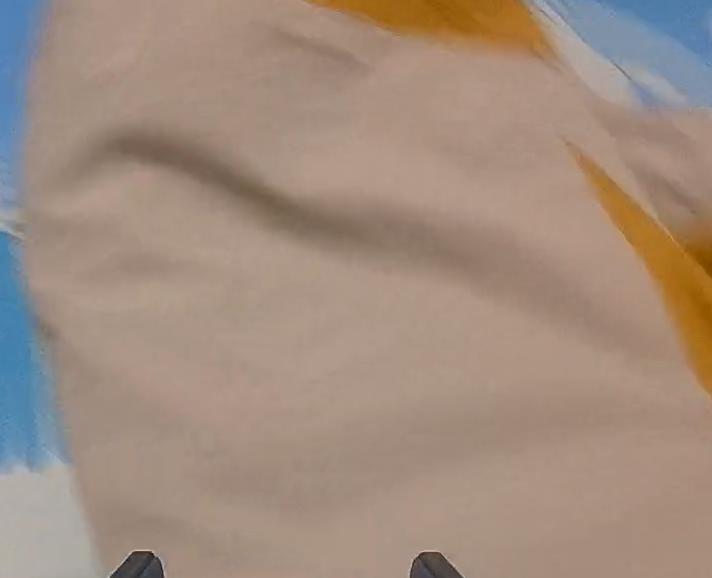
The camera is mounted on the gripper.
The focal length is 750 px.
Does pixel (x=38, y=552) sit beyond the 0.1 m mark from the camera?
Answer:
yes
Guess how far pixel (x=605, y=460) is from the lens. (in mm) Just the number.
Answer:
223
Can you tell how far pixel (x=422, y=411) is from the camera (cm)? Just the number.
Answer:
22.3
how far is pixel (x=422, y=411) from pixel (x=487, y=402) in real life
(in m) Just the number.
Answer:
0.023
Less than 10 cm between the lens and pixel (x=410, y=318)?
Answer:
no
